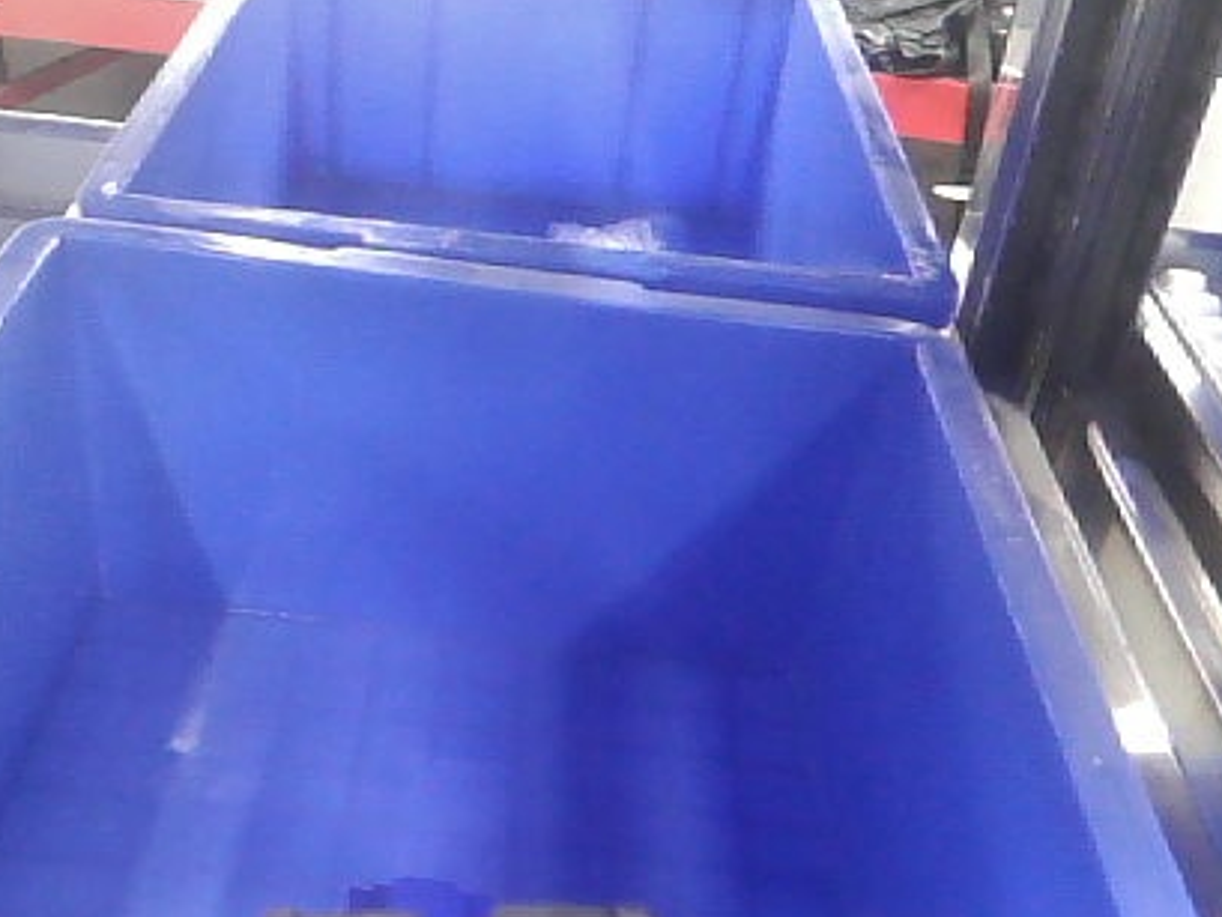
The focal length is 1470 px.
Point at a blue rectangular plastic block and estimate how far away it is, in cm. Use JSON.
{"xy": [652, 120], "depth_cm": 101.4}
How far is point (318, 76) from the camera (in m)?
1.009
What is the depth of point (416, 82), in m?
1.013
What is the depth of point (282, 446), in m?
0.603
